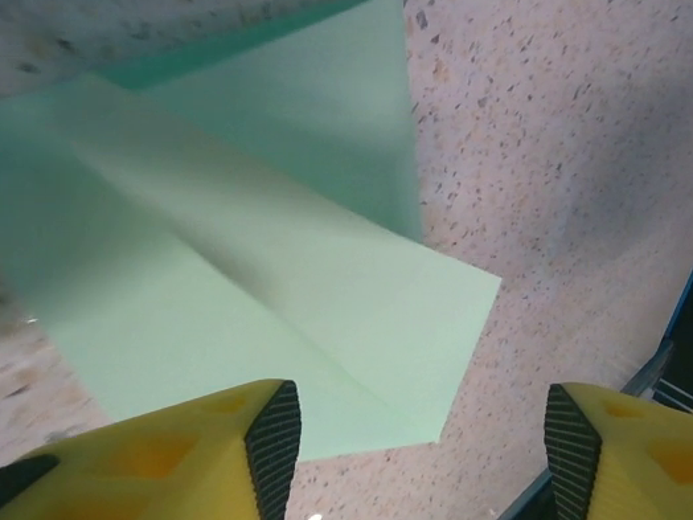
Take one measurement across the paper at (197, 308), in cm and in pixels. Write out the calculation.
True size: about 6.1 cm
Opposite edges: (149, 404), (269, 167)
Apparent size = sqrt((269 - 149)^2 + (404 - 167)^2) = 266 px
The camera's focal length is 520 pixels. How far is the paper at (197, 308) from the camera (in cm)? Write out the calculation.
Distance = focal length * true size / apparent size = 520 * 6.1 / 266 = 11.9 cm
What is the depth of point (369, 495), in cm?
21.5
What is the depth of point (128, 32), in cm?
8.5
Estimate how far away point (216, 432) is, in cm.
6.8
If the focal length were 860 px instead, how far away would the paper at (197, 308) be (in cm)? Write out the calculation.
Distance = focal length * true size / apparent size = 860 * 6.1 / 266 = 19.7 cm
